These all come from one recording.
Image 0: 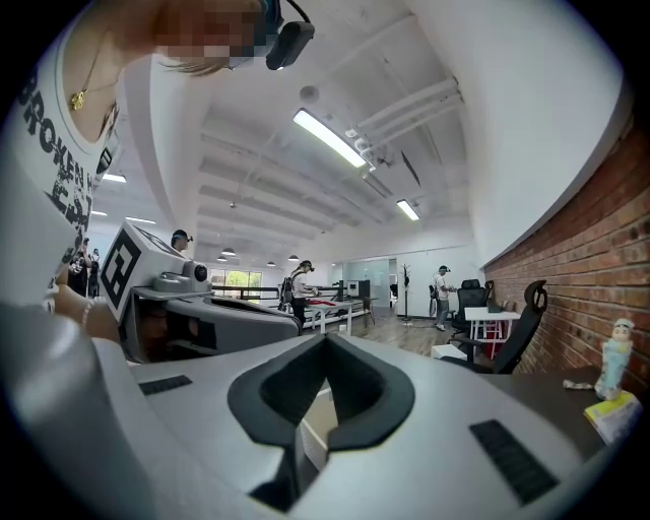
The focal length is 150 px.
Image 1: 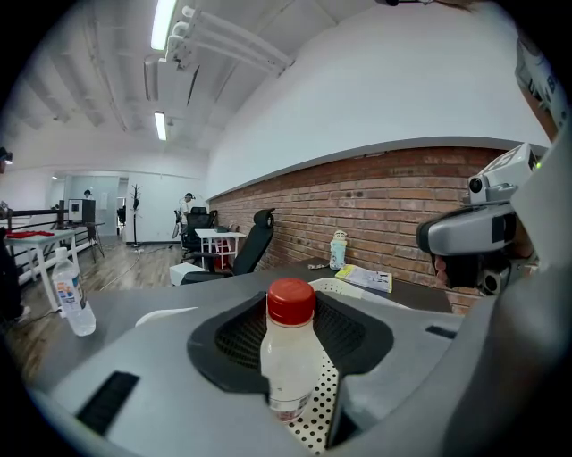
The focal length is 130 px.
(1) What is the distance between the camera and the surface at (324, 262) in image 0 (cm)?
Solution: 608 cm
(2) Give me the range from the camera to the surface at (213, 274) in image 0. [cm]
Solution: 517 cm
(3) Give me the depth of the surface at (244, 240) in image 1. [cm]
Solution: 188 cm
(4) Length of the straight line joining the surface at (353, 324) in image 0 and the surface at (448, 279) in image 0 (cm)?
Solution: 306 cm
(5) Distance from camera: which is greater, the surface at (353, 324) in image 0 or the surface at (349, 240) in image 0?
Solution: the surface at (349, 240) in image 0
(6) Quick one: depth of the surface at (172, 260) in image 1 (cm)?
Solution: 234 cm
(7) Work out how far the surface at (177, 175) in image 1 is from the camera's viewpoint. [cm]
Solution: 340 cm
